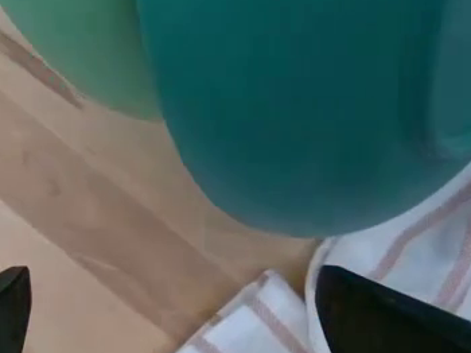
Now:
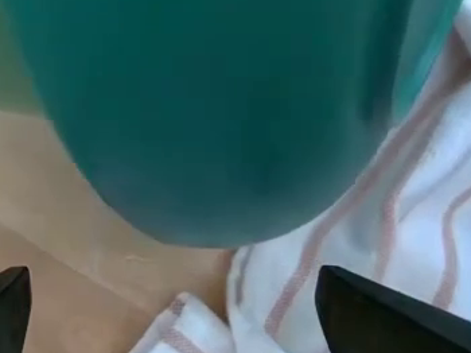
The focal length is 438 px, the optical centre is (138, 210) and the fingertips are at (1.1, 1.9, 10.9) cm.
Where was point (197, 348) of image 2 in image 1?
[274, 315]
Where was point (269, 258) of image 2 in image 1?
[351, 252]
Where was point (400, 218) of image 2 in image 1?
out of view
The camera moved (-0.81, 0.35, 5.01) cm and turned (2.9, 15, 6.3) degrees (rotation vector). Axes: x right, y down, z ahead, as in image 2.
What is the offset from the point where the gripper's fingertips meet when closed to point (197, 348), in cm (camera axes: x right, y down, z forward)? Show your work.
In image 1: (274, 315)
Lens distortion: small
With the camera's turn undone = (274, 315) rotated by (-2.9, -15, -6.3) degrees = (168, 324)
Shift in x = 168 - 197 = -29 px
Pixels from centre = 168 - 138 = 30 px
Depth = (focal length * move right - pixels from centre * move ahead) / shift = (438 * (-0.81) - 30 * 5.01) / (-29) = (-354.78 - 150.3) / (-29) = -505.08 / (-29) = 17.4 cm
Right of the camera = (x - centre x) * depth / focal length = (197 - 138) * 17.4 / 438 = 2.3 cm
Down from the camera = (y - centre y) * depth / focal length = (348 - 210) * 17.4 / 438 = 5.5 cm
Offset = (right, down, depth) - fingertips = (2.3, 5.5, 17.4) - (1.1, 1.9, 10.9) = (1.2, 3.6, 6.5) cm
Between the fingers? no
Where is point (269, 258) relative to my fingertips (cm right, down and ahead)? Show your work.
In image 1: (351, 252)
Lens distortion: small
With the camera's turn undone = (351, 252) rotated by (-2.9, -15, -6.3) degrees = (228, 254)
Shift in x = 228 - 269 = -41 px
Pixels from centre = 228 - 138 = 90 px
Depth = (focal length * move right - pixels from centre * move ahead) / shift = (438 * (-0.81) - 90 * 5.01) / (-41) = (-354.78 - 450.9) / (-41) = -805.68 / (-41) = 19.7 cm
Right of the camera = (x - centre x) * depth / focal length = (269 - 138) * 19.7 / 438 = 5.9 cm
Down from the camera = (y - centre y) * depth / focal length = (258 - 210) * 19.7 / 438 = 2.2 cm
Offset = (right, down, depth) - fingertips = (5.9, 2.2, 19.7) - (1.1, 1.9, 10.9) = (4.8, 0.3, 8.8) cm
Between the fingers? no
